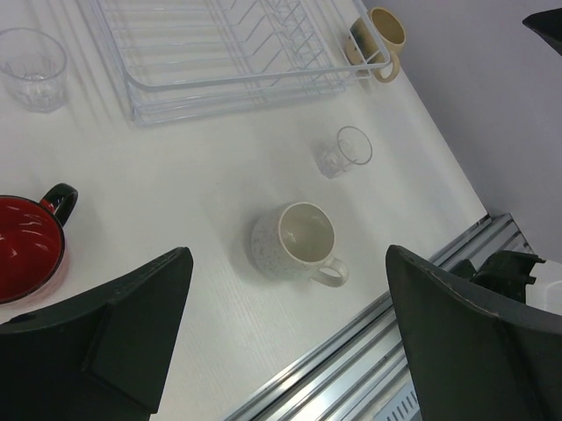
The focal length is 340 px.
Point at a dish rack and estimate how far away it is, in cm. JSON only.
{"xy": [184, 59], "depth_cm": 50.4}
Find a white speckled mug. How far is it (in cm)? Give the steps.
Position in the image: (293, 237)
Edges: (257, 265), (335, 238)
Size in pixels = sqrt((335 - 257)^2 + (265 - 238)^2) = 83 px
Real size ≈ 10.0 cm
Distance from the camera = focal length * real size / size in pixels = 340 * 10.0 / 83 = 41.0 cm
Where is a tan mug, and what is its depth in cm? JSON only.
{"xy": [391, 30], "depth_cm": 65.6}
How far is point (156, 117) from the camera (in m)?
0.453
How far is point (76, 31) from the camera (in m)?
0.444
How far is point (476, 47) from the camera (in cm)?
67.8
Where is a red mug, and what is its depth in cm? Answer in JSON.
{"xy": [33, 254], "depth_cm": 34.5}
